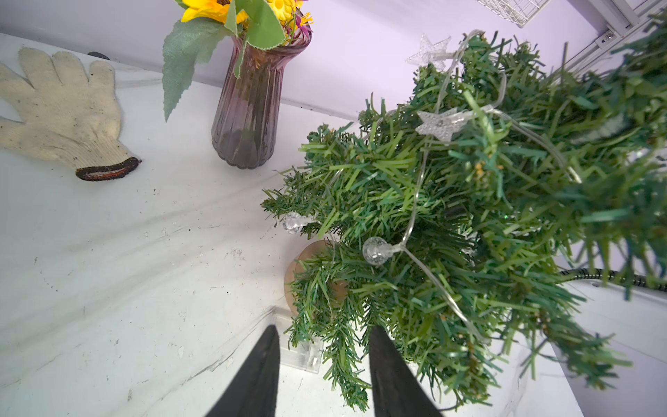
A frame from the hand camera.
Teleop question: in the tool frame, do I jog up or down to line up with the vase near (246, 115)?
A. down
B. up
B
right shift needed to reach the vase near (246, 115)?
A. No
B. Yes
A
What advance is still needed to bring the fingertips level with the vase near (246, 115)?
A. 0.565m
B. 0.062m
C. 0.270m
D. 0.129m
C
